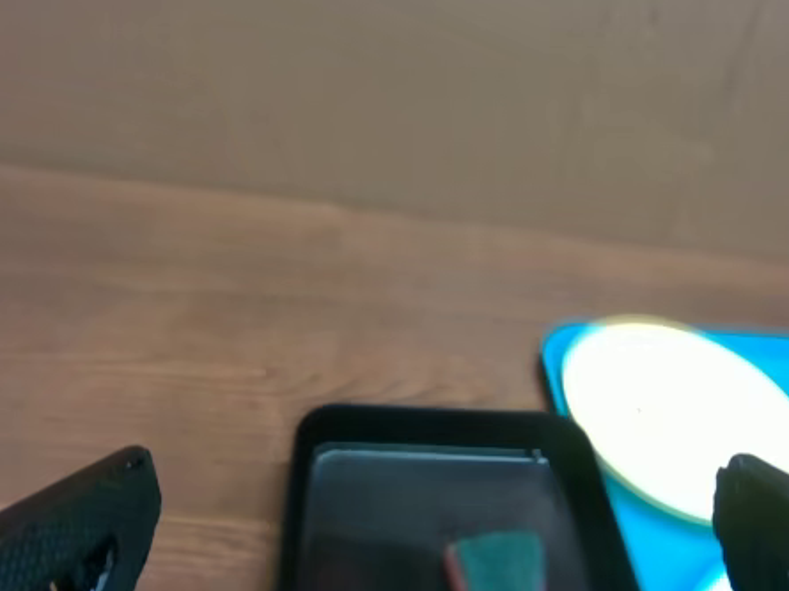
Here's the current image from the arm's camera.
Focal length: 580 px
How far ahead of your fingertips is the black tray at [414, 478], counting only the way the gripper faces? Answer in a sentence.
Measured along the approach axis, the fingertips are short of the black tray by 205 mm.
Relative to where the hand is now, is the black tray left or right? Answer in a sentence.
To line up with the black tray, the gripper must shift left.
